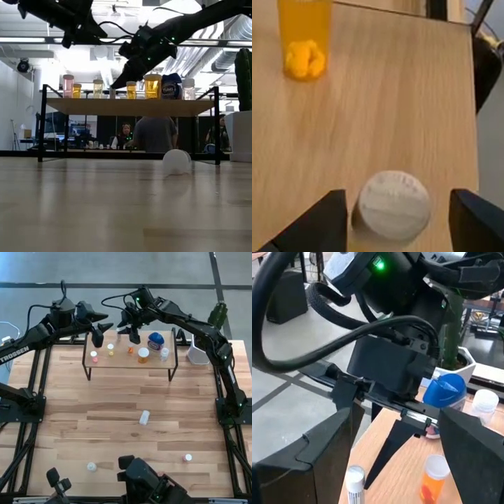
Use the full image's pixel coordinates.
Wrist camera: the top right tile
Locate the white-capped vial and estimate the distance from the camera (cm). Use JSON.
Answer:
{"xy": [384, 231], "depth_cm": 10.2}

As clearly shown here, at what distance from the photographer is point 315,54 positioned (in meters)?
0.192

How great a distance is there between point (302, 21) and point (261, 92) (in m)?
0.045

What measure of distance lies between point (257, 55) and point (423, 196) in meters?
0.135

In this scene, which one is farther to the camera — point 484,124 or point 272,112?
point 484,124

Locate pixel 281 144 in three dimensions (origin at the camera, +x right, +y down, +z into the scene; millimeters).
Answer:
(-44, 9, 183)

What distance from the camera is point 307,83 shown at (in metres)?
0.202

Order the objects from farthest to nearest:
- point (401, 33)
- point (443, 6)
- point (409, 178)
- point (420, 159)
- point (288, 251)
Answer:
point (443, 6) > point (401, 33) > point (420, 159) > point (409, 178) > point (288, 251)

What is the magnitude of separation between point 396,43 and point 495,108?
1.344 m

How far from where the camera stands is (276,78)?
0.202 metres

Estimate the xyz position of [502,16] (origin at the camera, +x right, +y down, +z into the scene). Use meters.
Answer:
(0.531, -0.468, 1.769)

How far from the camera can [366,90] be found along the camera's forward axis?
0.206 metres

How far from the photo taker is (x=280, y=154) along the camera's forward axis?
0.591 ft

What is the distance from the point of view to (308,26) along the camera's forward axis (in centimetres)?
17.3

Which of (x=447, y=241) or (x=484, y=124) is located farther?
(x=484, y=124)

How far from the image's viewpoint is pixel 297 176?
17.6cm

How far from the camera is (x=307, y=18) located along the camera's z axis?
6.62 inches

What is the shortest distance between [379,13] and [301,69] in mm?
67
